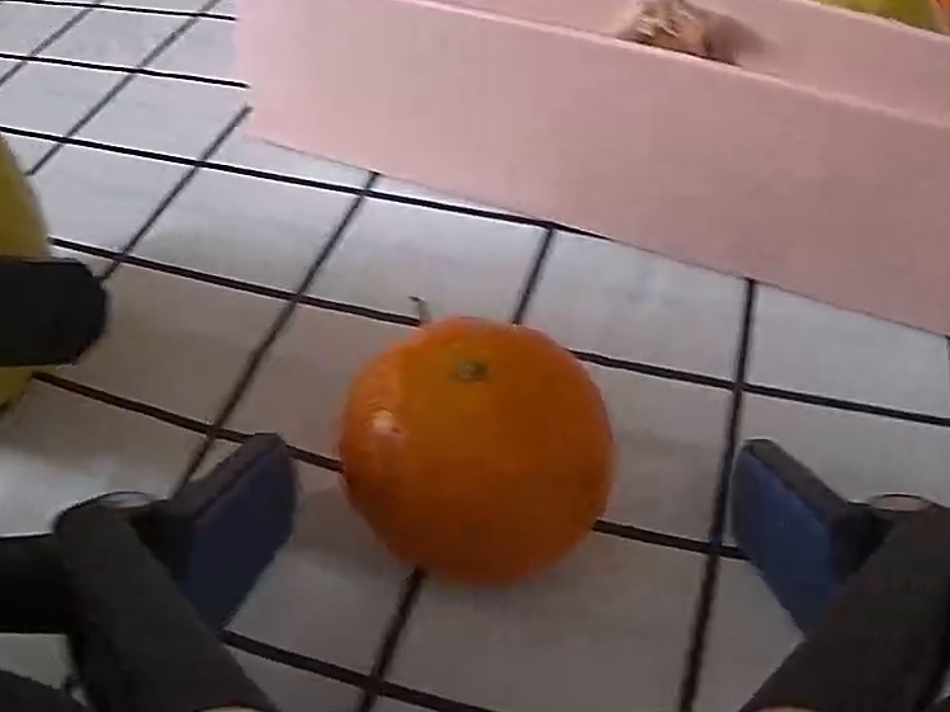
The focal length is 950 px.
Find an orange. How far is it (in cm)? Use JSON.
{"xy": [473, 449], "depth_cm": 13.1}
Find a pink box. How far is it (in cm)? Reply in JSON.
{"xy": [861, 163], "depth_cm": 17.6}
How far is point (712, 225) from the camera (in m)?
0.200
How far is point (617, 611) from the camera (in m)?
0.144
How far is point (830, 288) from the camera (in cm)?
19.6
